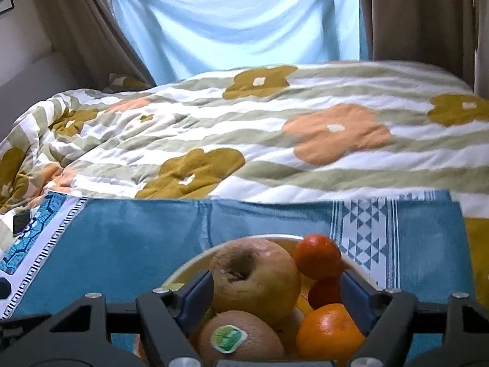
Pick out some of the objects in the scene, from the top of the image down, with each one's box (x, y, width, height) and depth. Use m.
1. orange fruit: [294, 234, 48, 47], 0.234 m
2. white bowl: [135, 234, 240, 123], 0.272 m
3. yellow apple: [209, 238, 92, 89], 0.217 m
4. orange fruit: [308, 276, 34, 34], 0.230 m

